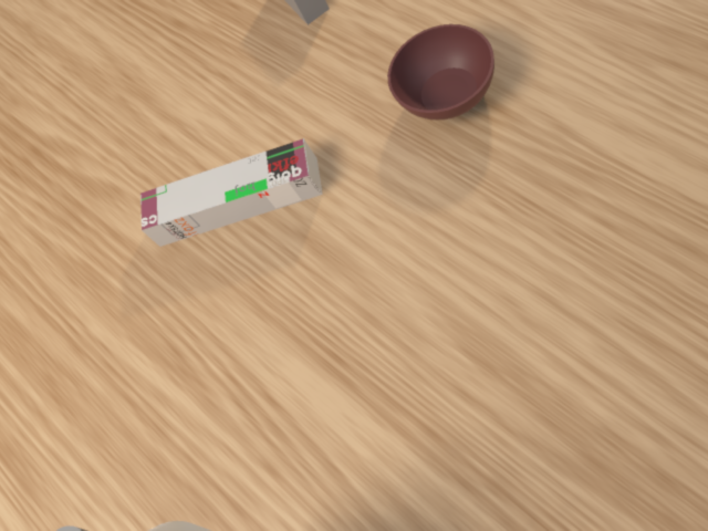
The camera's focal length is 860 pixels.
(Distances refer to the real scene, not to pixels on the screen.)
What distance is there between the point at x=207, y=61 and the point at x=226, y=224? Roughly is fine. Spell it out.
Two hundred forty-four millimetres.
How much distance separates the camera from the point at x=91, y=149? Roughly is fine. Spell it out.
One thousand fifty-two millimetres.
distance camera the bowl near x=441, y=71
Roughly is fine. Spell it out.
Nine hundred twenty-four millimetres.
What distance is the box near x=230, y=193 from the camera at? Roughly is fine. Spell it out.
Eight hundred ninety-eight millimetres.
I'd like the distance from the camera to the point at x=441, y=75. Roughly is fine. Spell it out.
Nine hundred twenty-two millimetres.
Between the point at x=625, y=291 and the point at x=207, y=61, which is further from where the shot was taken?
The point at x=207, y=61.
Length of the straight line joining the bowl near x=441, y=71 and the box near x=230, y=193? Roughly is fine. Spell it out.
Two hundred sixty-two millimetres.
